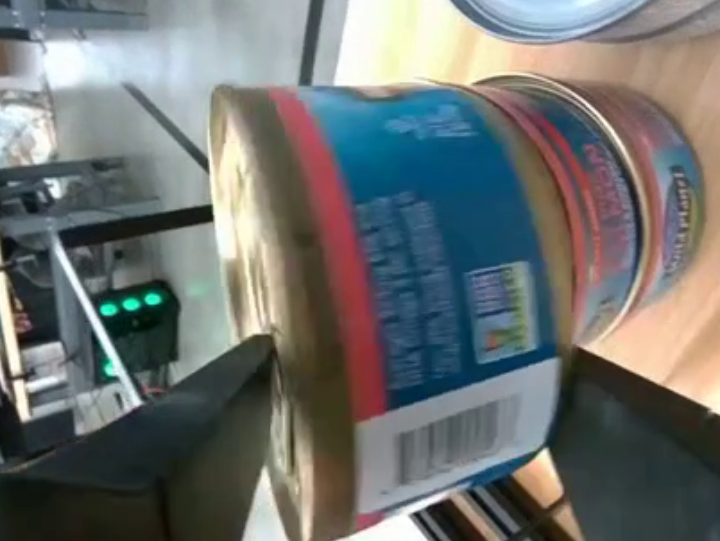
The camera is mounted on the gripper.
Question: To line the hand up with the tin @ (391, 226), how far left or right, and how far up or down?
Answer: left 0.1in, up 1.3in

